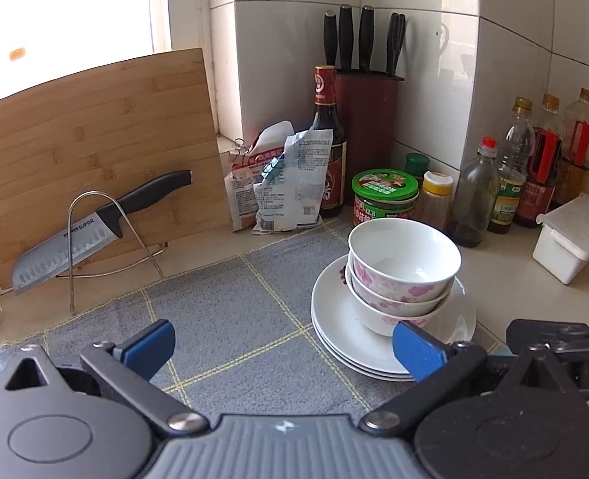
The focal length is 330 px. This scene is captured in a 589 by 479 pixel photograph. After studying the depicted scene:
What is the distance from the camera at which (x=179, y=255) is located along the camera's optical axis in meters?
0.47

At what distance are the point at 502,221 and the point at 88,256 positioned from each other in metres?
0.64

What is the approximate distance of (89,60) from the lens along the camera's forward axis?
46.3 centimetres

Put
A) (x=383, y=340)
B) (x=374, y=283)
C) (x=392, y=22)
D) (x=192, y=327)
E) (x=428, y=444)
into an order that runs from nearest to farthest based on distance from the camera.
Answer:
(x=428, y=444) → (x=374, y=283) → (x=383, y=340) → (x=192, y=327) → (x=392, y=22)

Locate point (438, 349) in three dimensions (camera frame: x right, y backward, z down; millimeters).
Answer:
(51, -104, 38)

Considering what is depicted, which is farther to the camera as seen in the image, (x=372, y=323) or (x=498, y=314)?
(x=498, y=314)

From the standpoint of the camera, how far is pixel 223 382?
0.30 meters

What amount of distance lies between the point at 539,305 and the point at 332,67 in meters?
0.45

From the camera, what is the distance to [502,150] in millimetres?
459

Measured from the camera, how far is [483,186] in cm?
42.6

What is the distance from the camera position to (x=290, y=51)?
48.1 centimetres

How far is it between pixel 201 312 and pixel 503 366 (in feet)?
1.13

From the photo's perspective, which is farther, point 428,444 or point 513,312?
point 513,312

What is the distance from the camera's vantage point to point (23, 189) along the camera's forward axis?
31.2 centimetres

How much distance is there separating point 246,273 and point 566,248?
1.563 feet

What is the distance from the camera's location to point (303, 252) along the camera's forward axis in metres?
0.47

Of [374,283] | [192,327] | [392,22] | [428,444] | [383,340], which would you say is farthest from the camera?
[392,22]

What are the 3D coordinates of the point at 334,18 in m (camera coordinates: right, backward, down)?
(0.061, -0.406, -0.323)

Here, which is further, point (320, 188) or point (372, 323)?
point (320, 188)

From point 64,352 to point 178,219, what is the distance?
0.23 m

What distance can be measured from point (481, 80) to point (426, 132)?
137 mm

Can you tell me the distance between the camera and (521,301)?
374 millimetres

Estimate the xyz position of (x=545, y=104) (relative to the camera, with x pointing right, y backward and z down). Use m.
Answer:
(0.454, -0.435, -0.243)
